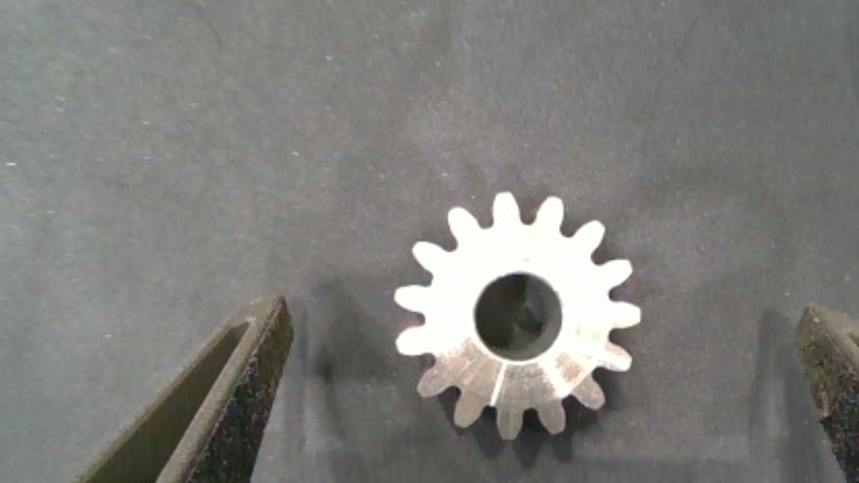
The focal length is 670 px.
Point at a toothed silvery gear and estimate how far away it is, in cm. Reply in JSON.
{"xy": [517, 308], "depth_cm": 13.4}
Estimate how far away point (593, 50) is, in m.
0.130
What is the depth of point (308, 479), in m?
0.134
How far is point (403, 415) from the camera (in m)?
0.134
